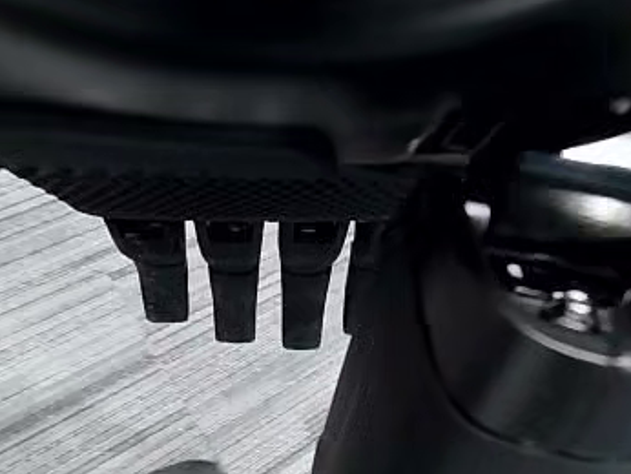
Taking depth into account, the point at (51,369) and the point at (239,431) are 201 millimeters apart.
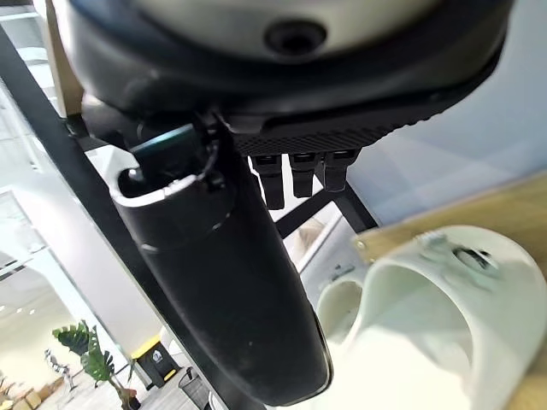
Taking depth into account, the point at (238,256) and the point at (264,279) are 9 millimeters apart.
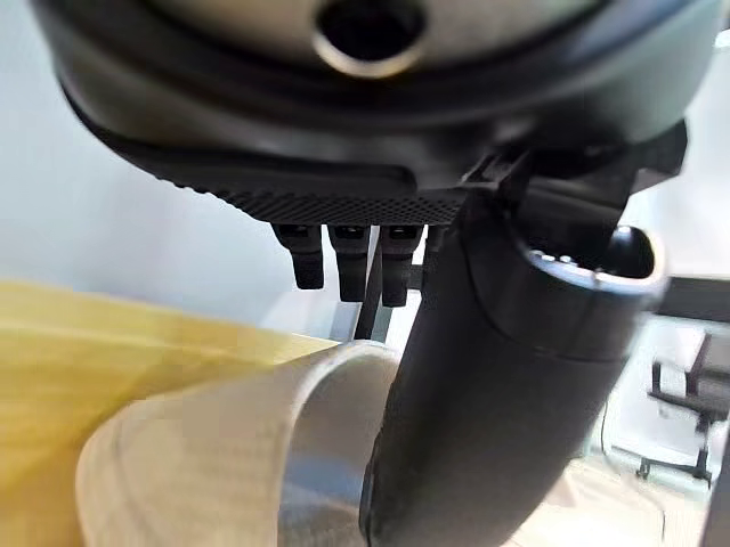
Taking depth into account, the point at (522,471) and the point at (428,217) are 56 millimeters apart.
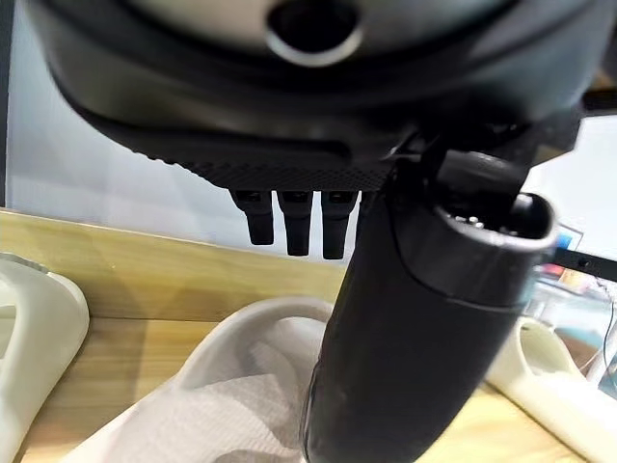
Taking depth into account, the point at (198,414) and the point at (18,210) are 243 millimeters apart.
